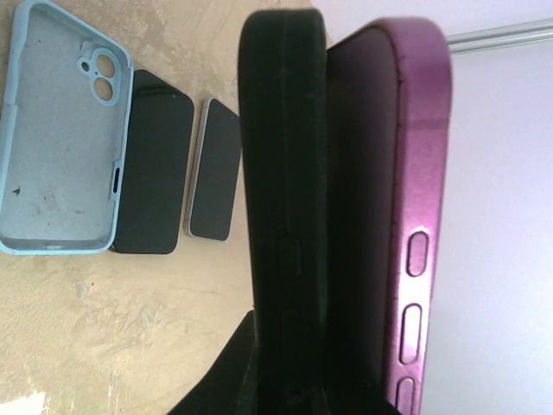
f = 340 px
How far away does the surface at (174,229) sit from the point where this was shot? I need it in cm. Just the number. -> 30.6
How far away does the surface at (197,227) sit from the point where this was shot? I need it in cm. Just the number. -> 33.7
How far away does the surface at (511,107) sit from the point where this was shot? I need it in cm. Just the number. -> 66.7
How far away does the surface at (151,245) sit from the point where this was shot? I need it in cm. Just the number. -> 28.2
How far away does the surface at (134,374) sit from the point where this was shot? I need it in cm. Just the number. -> 27.9
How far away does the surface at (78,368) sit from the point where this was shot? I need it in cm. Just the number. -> 23.4
